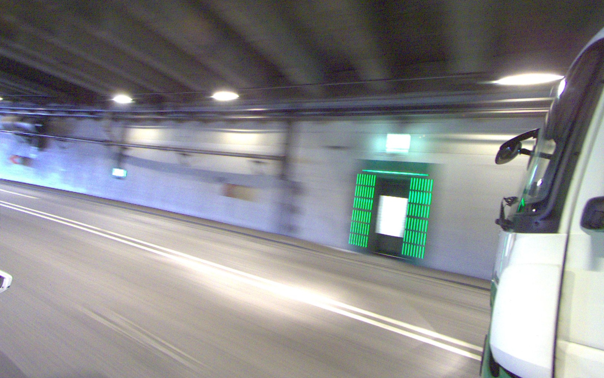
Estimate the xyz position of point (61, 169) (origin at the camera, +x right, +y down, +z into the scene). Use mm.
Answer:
(-13468, -1468, 17287)

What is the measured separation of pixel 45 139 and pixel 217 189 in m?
13.1

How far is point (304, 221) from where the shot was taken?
34.4 feet

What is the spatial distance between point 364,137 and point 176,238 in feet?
20.1

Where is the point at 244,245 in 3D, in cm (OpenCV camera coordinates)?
(-158, 124, 836)

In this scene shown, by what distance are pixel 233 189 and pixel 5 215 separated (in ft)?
21.1

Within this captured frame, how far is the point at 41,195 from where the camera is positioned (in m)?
13.6

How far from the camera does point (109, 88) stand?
13.6 meters

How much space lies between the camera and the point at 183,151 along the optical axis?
42.5 ft

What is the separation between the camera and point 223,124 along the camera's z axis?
1262 cm

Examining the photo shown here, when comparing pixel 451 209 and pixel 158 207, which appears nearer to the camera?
pixel 451 209

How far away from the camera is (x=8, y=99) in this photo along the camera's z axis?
61.9 ft

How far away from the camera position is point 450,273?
7874 millimetres

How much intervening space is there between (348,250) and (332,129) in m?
3.80

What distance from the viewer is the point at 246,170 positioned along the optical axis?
39.0 ft

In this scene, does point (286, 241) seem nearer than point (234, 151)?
Yes

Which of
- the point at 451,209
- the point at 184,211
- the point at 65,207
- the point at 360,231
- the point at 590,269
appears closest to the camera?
the point at 590,269

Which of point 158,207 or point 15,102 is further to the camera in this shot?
point 15,102

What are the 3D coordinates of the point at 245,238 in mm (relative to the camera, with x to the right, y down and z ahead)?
(-1766, 1202, 9497)

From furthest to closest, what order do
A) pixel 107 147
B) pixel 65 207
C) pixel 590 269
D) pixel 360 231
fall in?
pixel 107 147
pixel 65 207
pixel 360 231
pixel 590 269

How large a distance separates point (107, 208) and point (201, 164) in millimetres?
3971

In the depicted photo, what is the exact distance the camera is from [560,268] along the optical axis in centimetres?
169

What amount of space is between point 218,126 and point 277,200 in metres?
4.23
